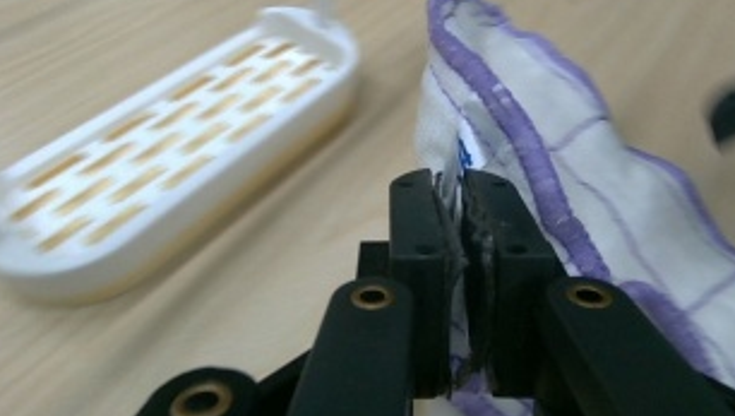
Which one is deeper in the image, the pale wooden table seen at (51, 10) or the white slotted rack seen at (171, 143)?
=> the pale wooden table
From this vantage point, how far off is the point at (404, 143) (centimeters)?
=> 24.0 cm
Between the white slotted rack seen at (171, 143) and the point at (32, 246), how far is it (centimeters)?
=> 6.4 cm
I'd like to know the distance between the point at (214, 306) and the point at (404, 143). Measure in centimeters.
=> 10.8 cm
